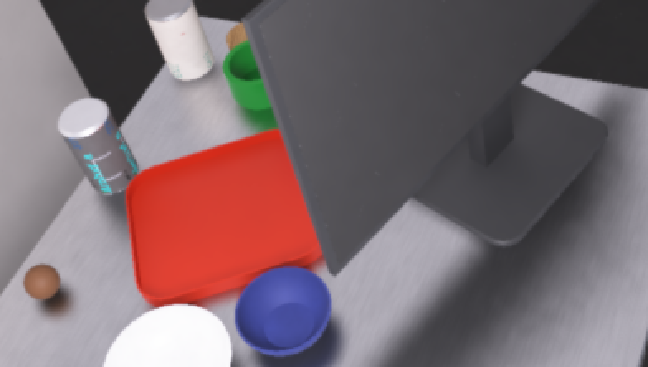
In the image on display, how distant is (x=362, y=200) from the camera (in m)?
0.991

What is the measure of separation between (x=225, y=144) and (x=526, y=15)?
43.3 centimetres

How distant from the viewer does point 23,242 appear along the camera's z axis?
1.773m

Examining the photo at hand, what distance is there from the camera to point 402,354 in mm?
1068

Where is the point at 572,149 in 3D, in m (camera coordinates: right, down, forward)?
(0.298, -0.041, 1.180)

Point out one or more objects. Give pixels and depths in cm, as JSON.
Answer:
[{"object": "bowl", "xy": [283, 311], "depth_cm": 112.7}, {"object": "monitor", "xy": [463, 12], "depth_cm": 97.2}, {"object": "can", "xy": [98, 144], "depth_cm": 122.3}]

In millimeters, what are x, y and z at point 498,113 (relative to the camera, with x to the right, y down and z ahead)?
(204, -82, 1147)

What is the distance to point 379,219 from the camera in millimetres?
1032

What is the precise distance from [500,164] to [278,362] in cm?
35.4

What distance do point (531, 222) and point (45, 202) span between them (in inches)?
39.50

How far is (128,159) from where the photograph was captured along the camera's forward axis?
1.277 meters

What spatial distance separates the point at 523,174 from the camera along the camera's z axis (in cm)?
117.2

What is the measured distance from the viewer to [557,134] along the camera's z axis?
3.933 feet

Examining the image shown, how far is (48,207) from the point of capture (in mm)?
1813

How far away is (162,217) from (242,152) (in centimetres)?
13.4
